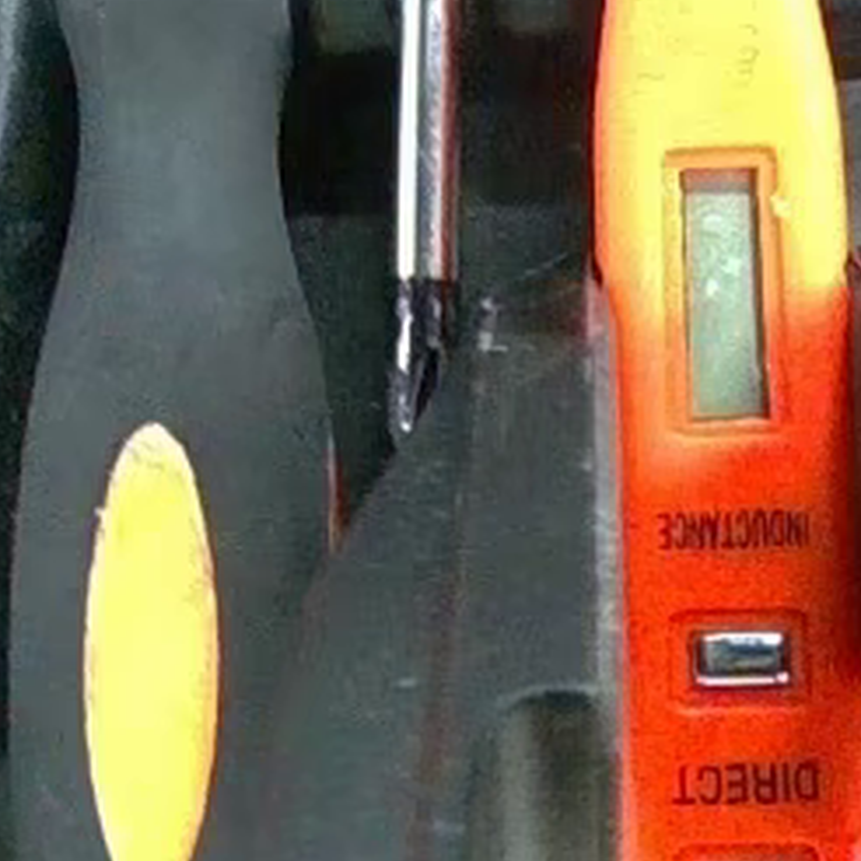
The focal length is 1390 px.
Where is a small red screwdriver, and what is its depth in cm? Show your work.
Pixel: (722, 400)
Edge pixels: (598, 205), (850, 197)
Size in the image = sqrt((850 - 598)^2 + (205 - 197)^2) = 252 px
Physical size ≈ 1.6 cm
Depth = focal length * physical size / size in the image = 1390 * 1.6 / 252 = 8.8 cm
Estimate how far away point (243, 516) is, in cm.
8.8
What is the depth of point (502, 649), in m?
0.06
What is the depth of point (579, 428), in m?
0.08
